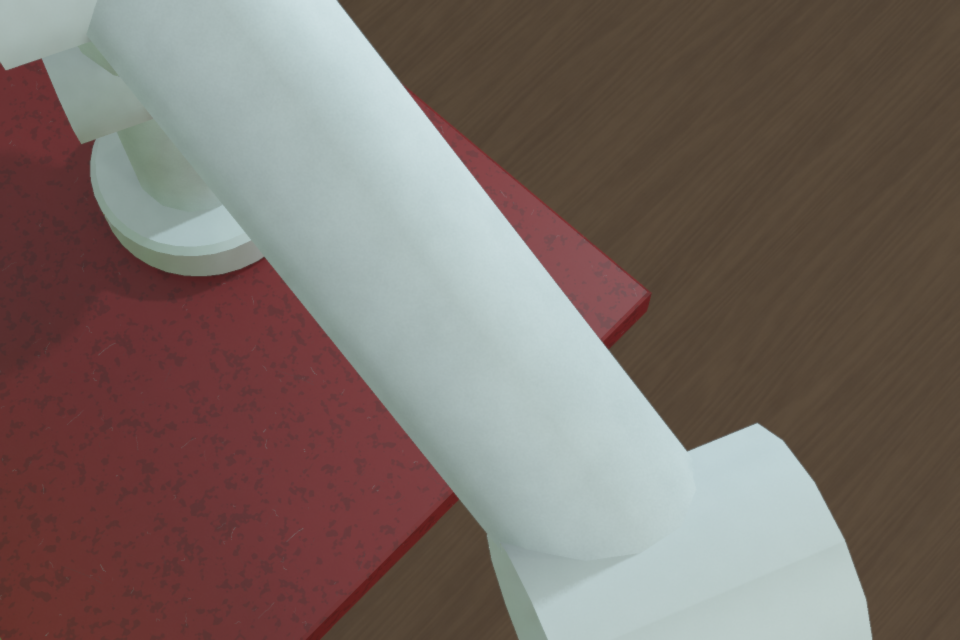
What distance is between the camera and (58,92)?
2.225ft

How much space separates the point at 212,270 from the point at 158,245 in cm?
3.6

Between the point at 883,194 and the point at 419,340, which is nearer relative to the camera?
the point at 419,340

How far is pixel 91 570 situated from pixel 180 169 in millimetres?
220

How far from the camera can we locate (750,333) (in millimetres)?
1835

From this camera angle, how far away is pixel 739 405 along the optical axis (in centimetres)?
179.8

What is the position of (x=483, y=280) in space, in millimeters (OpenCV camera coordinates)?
(1, -13, 473)

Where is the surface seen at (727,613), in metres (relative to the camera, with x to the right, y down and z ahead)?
(0.080, 0.094, 0.475)

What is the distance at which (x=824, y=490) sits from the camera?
5.761 feet

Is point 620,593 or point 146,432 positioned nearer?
point 620,593

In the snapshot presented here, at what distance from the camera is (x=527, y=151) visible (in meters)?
1.936

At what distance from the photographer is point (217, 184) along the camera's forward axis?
47.9 centimetres

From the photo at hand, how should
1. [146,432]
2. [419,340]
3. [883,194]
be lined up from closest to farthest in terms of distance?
[419,340]
[146,432]
[883,194]

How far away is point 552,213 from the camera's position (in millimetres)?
873

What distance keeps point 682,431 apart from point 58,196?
1055mm

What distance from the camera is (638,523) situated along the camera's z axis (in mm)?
481

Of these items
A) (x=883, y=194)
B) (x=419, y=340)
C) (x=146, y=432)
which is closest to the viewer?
(x=419, y=340)

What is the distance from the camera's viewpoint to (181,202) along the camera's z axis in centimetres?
82.5

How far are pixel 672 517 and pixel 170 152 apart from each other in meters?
0.396

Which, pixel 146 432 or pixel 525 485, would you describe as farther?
pixel 146 432

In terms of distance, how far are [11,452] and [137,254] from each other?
5.18 inches

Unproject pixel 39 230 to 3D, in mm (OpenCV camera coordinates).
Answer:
(-259, -53, 869)

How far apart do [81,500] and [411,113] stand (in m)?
0.411
